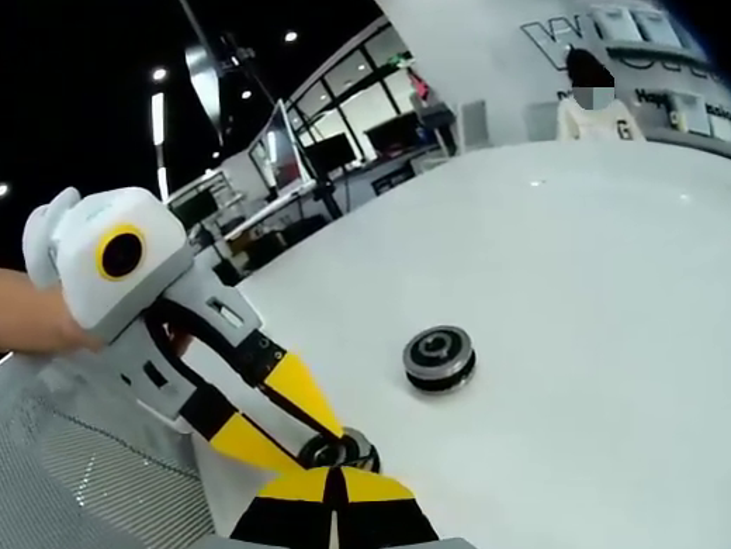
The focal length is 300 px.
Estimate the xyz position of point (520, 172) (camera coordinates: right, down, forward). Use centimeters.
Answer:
(28.7, -19.6, 47.6)

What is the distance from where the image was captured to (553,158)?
0.496 m

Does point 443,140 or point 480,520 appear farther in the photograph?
point 443,140

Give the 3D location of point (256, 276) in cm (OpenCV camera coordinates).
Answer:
(-22.2, 0.1, 58.3)

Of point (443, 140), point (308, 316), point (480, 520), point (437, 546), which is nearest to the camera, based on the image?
point (437, 546)

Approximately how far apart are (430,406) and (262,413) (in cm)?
13.2

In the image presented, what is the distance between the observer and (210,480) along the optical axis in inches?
5.85

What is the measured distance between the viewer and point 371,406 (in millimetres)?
166

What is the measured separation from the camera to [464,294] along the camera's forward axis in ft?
0.749

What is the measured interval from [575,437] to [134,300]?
219 millimetres

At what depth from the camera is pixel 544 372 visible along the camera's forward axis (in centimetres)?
13.4

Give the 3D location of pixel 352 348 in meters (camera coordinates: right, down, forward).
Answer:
(-0.010, 0.057, 0.227)

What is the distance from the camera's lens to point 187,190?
3.767 metres

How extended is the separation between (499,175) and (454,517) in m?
0.559

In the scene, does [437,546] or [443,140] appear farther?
[443,140]

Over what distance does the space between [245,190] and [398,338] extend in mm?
4453

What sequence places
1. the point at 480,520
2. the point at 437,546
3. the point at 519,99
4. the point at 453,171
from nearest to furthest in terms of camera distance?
the point at 437,546 → the point at 480,520 → the point at 453,171 → the point at 519,99

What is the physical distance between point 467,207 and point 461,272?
18.8 centimetres

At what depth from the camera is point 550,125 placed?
140.5 centimetres

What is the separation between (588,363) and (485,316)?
0.273 feet

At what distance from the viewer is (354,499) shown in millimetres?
70

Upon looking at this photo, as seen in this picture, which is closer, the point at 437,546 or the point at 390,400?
the point at 437,546

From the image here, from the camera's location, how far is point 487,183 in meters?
0.486
